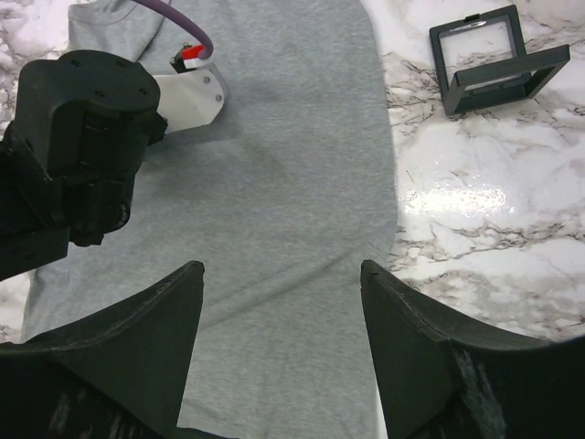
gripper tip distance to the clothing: 8 in
